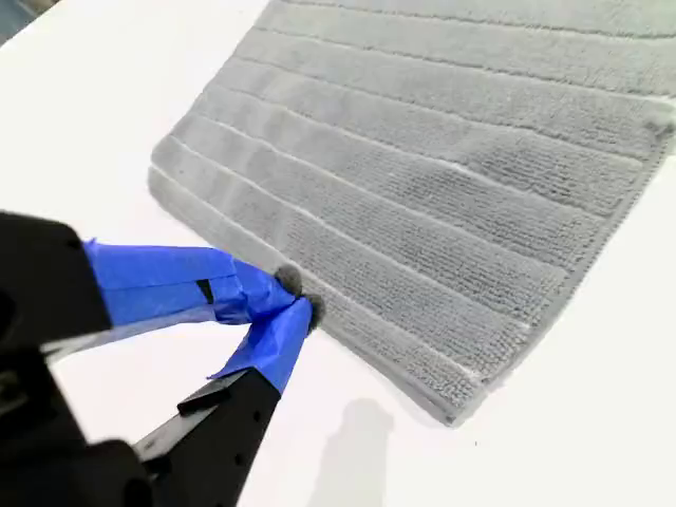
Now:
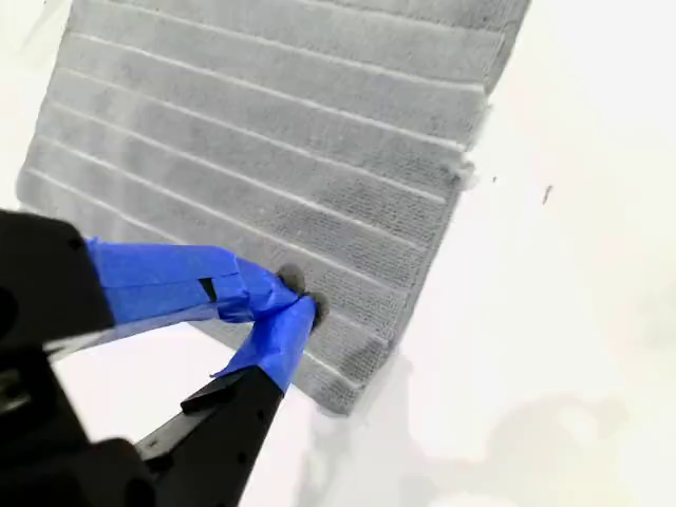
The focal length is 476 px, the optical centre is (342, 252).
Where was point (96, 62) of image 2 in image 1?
[267, 53]
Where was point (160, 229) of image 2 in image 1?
[274, 192]
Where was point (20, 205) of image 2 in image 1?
[152, 171]
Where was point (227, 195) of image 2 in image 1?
[357, 159]
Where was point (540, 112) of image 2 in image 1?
out of view
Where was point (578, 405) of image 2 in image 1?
out of view
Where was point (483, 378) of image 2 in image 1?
out of view
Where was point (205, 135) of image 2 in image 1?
[351, 105]
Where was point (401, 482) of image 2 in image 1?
out of view
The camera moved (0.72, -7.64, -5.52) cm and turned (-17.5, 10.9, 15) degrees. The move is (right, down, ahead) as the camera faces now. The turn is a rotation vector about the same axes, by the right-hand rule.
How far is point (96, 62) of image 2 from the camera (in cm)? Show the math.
In image 1: (267, 53)
Lens distortion: small
Corrected for the turn = (267, 53) rotated by (17.5, -10.9, -15) degrees = (57, -121)
Shift in y = -121 - 62 = -183 px
Pixels from centre = -121 - 252 = -373 px
Depth = (focal length · move down - pixels from centre · move ahead) / shift = (476 · (-7.64) - (-373) · (-5.52)) / (-183) = (-3636.64 - 2058.96) / (-183) = -5695.6 / (-183) = 31.1 cm
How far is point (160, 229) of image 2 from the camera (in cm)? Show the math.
In image 1: (274, 192)
Lens distortion: small
Corrected for the turn = (274, 192) rotated by (17.5, -10.9, -15) degrees = (131, 63)
Shift in y = 63 - 229 = -166 px
Pixels from centre = 63 - 252 = -189 px
Depth = (focal length · move down - pixels from centre · move ahead) / shift = (476 · (-7.64) - (-189) · (-5.52)) / (-166) = (-3636.64 - 1043.28) / (-166) = -4679.92 / (-166) = 28.2 cm
